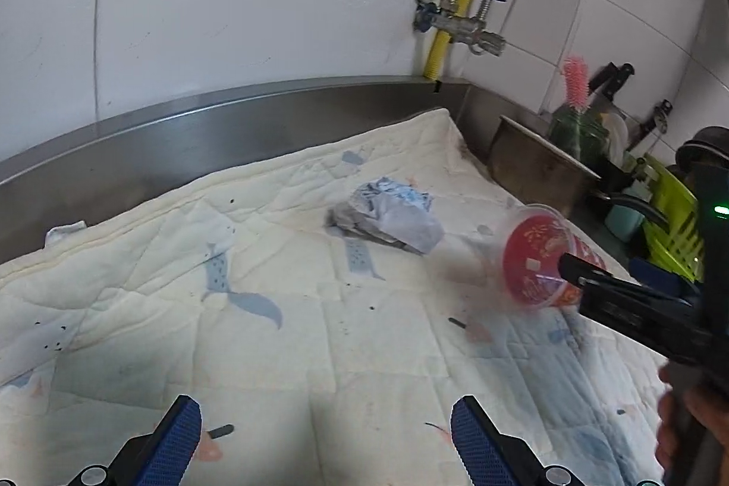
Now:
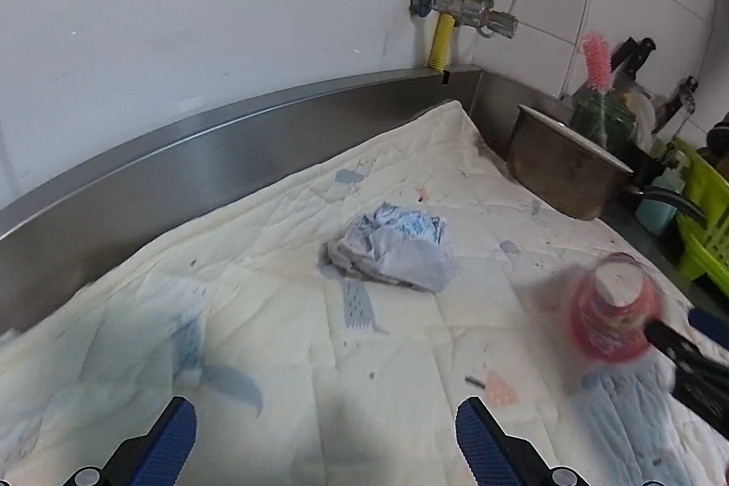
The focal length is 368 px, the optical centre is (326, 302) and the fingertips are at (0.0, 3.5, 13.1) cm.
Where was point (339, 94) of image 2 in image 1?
[348, 88]
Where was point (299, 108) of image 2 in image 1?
[316, 95]
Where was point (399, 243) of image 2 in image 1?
[396, 206]
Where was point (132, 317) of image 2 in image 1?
[180, 235]
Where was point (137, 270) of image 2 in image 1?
[189, 196]
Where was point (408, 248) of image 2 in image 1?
[403, 211]
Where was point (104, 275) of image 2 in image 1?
[163, 194]
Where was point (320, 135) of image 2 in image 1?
[333, 120]
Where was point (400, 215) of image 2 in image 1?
[397, 186]
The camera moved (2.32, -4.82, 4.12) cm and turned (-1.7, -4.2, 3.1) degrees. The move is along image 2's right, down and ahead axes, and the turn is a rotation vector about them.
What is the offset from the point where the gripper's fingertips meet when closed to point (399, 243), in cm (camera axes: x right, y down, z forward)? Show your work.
Match in image 1: (396, 206)
Lens distortion: small
Without the rotation = (396, 206) rotated by (1.7, 4.2, -3.1) degrees = (419, 188)
Shift in y = 188 - 243 = -55 px
Pixels from centre = 188 - 302 = -114 px
Depth = (focal length · move down - pixels from centre · move ahead) / shift = (368 · (-4.82) - (-114) · 4.12) / (-55) = (-1773.76 - (-469.68)) / (-55) = -1304.08 / (-55) = 23.7 cm
Right of the camera ≈ 4.8 cm
Down from the camera ≈ -3.9 cm
Offset = (right, down, depth) - fingertips = (4.8, -3.9, 23.7) - (0.0, 3.5, 13.1) = (4.8, -7.4, 10.6) cm
Is that point where the fingertips would close? no
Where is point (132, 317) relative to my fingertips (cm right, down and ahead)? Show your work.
Match in image 1: (180, 235)
Lens distortion: too large to triangulate
Depth ≈ 16.3 cm
Right of the camera ≈ -9.5 cm
Down from the camera ≈ 0.8 cm
Offset = (right, down, depth) - fingertips = (-9.5, 0.8, 16.3) - (0.0, 3.5, 13.1) = (-9.5, -2.7, 3.2) cm
Is that point where the fingertips would close? no
